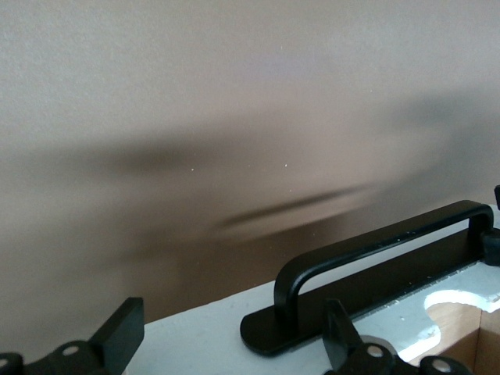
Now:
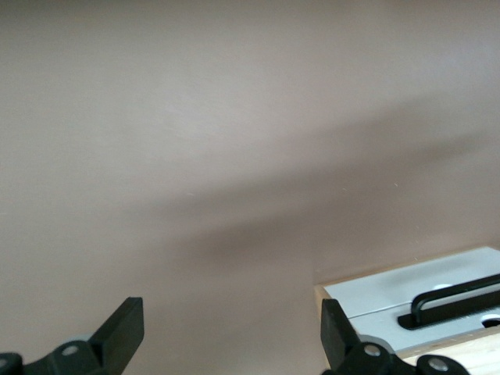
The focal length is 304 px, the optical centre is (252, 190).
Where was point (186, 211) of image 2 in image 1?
out of view
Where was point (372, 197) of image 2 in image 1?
[240, 198]
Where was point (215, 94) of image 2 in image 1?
out of view
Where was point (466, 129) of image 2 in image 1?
[388, 92]
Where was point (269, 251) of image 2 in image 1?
[20, 314]
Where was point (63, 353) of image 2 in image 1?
on the gripper
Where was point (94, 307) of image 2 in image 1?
out of view
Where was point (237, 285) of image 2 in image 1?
out of view
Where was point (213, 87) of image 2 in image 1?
out of view
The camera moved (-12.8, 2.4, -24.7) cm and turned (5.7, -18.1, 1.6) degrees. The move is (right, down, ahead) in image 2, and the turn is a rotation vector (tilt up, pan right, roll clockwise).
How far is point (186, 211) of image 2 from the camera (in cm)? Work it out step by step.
Match in image 1: out of view, so can't triangulate
Estimated depth ~ 48.7 cm
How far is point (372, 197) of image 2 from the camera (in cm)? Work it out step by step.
Match in image 1: (240, 198)
Lens distortion: small
With the camera's turn undone = (240, 198) rotated by (-5.7, 18.1, -1.6) degrees = (339, 229)
Parallax in x = 339 - 372 = -33 px
Pixels from centre = 339 - 252 = 87 px
Depth = (focal length * move right - pixels from centre * move ahead) / parallax = (304 * (-12.8) - 87 * (-24.7)) / (-33) = (-3891.2 - (-2148.9)) / (-33) = -1742.3 / (-33) = 52.8 cm
